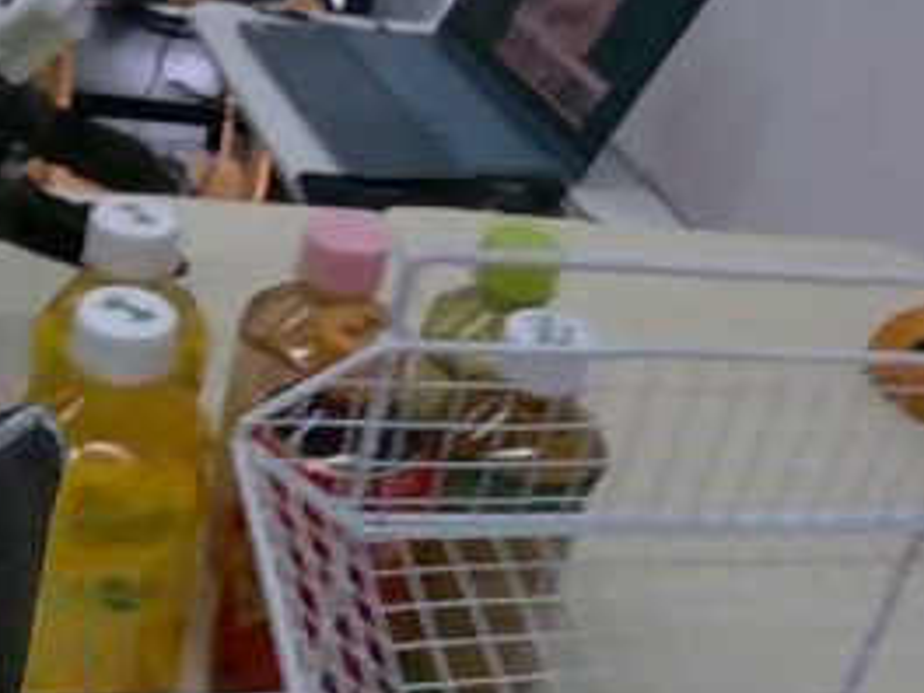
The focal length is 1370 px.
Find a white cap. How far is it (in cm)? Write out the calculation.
Position in the image: (120, 327)
Edges: (75, 326), (174, 346)
Span in the image = √((174 − 75)² + (346 − 326)²) = 101 px
Actual span ≈ 2.9 cm
Depth = focal length × actual span / span in the image = 1370 × 2.9 / 101 = 39.3 cm
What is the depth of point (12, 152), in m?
0.535
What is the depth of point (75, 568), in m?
0.410
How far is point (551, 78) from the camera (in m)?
1.222
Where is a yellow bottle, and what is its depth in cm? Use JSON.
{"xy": [120, 579], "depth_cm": 41.5}
